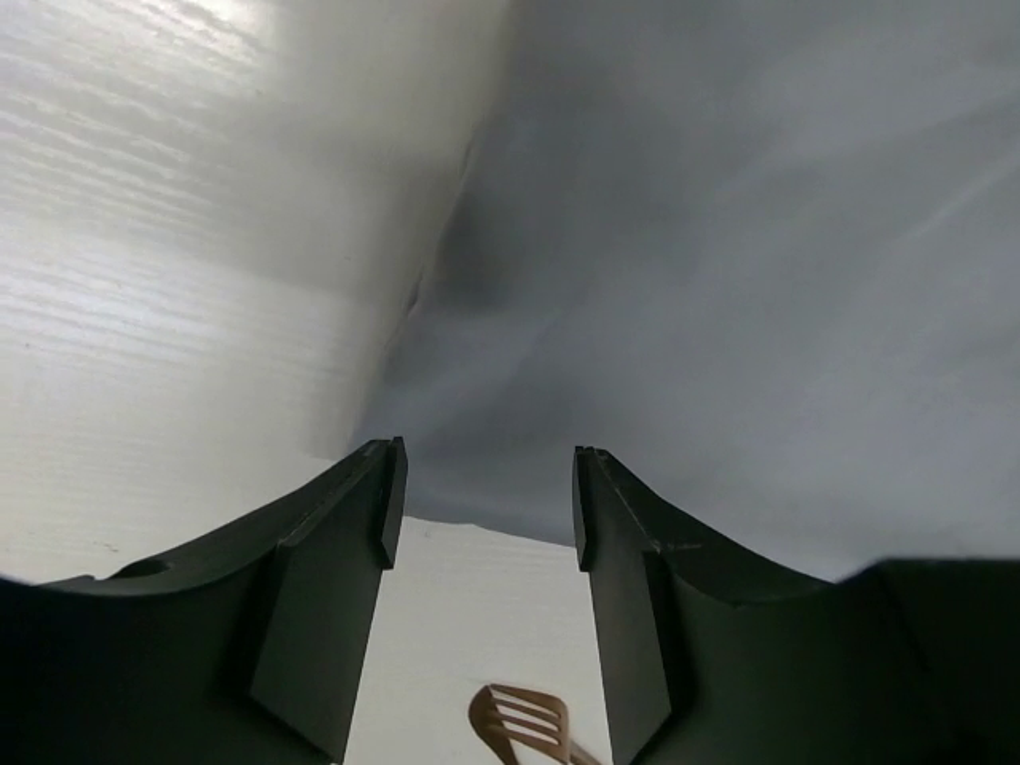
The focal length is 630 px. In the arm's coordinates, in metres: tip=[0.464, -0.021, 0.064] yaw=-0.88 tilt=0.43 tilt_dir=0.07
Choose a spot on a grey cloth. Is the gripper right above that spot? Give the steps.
Grey cloth: at (727, 266)
Spot straight below the gripper: (449, 364)
Offset right in the image ~ 0.086 m
Offset up in the image ~ 0.025 m
Image right, in the arm's axes = (cos(yaw), sin(yaw)) = (cos(-0.88), sin(-0.88)) = (0.637, -0.771)
Image up, in the arm's axes = (-sin(yaw), cos(yaw)) = (0.771, 0.637)
Move = offset right * image right + offset up * image up = 0.086 * (0.637, -0.771) + 0.025 * (0.771, 0.637) = (0.074, -0.050) m
Target = tip + move = (0.464, -0.021) + (0.074, -0.050) = (0.538, -0.071) m
Length of the move = sqrt(0.074**2 + (-0.050)**2) = 0.089 m
Lined up (within 0.02 m)? 0.089 >= 0.02, so no
